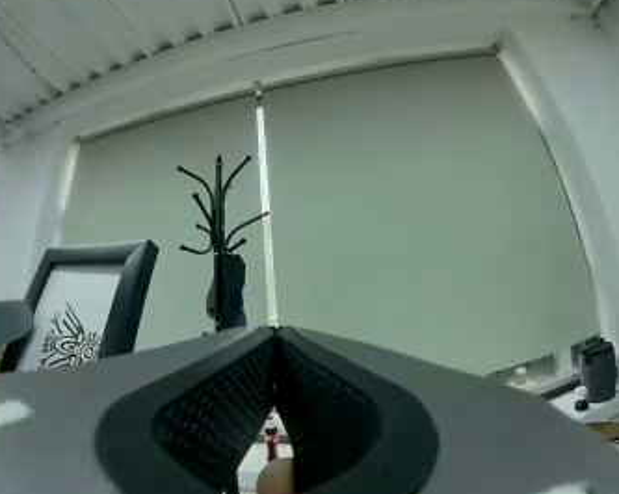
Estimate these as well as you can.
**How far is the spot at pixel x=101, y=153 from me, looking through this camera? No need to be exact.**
1.8 meters

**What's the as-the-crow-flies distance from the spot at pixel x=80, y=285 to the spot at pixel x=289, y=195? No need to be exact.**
1.4 meters

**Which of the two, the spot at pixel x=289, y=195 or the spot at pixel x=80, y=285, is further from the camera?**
the spot at pixel x=289, y=195

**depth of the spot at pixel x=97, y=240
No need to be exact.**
1.7 meters

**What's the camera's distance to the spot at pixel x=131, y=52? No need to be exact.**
1.5 meters

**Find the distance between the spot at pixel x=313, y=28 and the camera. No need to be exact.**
1.4 meters

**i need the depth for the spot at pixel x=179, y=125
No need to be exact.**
1.7 meters

